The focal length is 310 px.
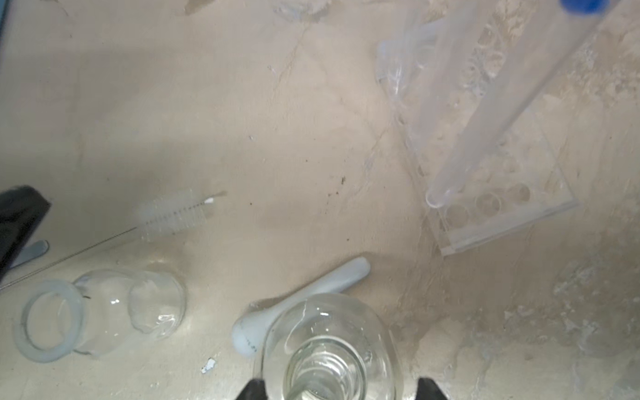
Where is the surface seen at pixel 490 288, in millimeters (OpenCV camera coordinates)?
(114, 55, 197)

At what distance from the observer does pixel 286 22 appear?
0.851ft

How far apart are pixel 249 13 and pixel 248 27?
1.2cm

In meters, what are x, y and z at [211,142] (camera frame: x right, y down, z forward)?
(-0.081, -0.039, 0.246)

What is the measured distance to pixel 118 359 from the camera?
22.1 centimetres

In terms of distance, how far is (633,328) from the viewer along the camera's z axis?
18.0 cm

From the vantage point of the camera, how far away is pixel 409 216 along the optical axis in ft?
0.70

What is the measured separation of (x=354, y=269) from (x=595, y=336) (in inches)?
6.27

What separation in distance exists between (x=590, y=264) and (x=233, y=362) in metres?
0.25

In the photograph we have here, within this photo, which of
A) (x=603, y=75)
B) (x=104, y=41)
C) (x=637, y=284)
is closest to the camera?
(x=637, y=284)

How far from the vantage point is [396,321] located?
201 millimetres

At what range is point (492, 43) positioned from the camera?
0.23 meters

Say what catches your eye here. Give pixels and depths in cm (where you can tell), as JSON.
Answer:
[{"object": "glass flask", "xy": [335, 334]}, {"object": "test-tube rack", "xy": [507, 224]}, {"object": "sandy beige counter", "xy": [623, 334], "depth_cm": 18.0}]

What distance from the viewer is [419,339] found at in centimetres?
19.7

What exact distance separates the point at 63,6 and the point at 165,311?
260mm

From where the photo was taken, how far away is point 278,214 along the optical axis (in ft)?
0.75

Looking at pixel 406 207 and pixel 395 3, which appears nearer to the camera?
pixel 406 207

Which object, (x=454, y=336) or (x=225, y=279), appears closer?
(x=454, y=336)
